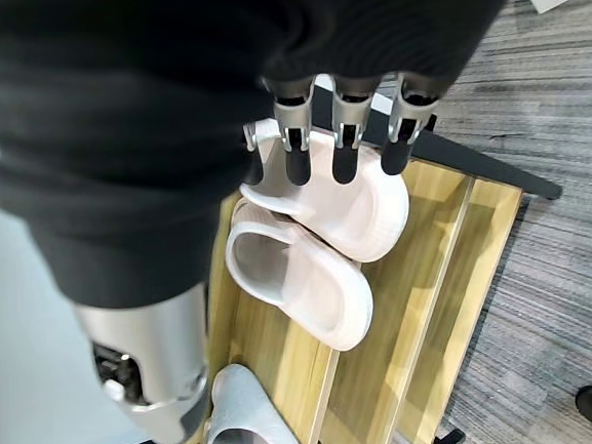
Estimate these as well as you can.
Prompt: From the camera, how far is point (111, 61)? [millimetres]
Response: Somewhere near 38 mm.

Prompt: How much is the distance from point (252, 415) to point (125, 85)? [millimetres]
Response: Somewhere around 405 mm.

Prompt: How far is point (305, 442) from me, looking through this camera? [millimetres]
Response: I'd say 335 mm.

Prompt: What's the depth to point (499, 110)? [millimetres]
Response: Depth: 607 mm.

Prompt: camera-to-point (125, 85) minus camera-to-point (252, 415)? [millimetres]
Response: -322 mm.

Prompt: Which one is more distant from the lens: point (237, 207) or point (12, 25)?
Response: Point (237, 207) is farther.

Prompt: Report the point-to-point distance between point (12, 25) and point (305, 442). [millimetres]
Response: Around 399 mm.

